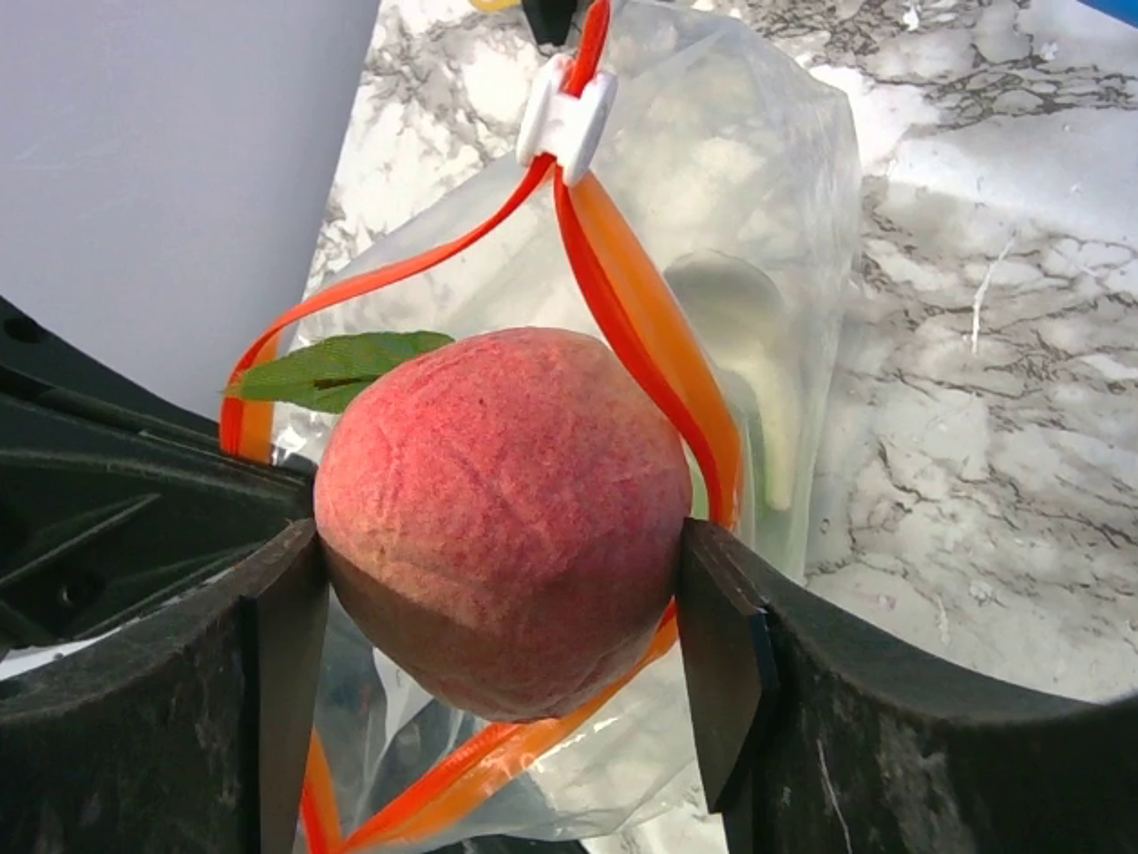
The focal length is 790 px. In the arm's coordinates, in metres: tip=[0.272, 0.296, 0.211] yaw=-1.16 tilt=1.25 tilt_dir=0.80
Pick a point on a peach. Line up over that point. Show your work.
Peach: at (503, 489)
Where the gripper would land: (932, 557)
Offset right in the picture ≈ 0.022 m, after correcting for the viewing angle (in raw pixels, the point is left of the landing spot)
Offset up in the picture ≈ 0.005 m
Picture right, in the arm's axes = (cos(yaw), sin(yaw)) = (cos(-1.16), sin(-1.16)) = (0.399, -0.917)
Picture up, in the arm's axes = (-sin(yaw), cos(yaw)) = (0.917, 0.399)
Move = offset right * picture right + offset up * picture up = 0.022 * (0.399, -0.917) + 0.005 * (0.917, 0.399) = (0.013, -0.018) m
New position = tip + move = (0.272, 0.296) + (0.013, -0.018) = (0.285, 0.278) m
Distance to move = sqrt(0.013^2 + (-0.018)^2) = 0.022 m
Lined up already (within 0.02 m)? 0.022 >= 0.02, so no
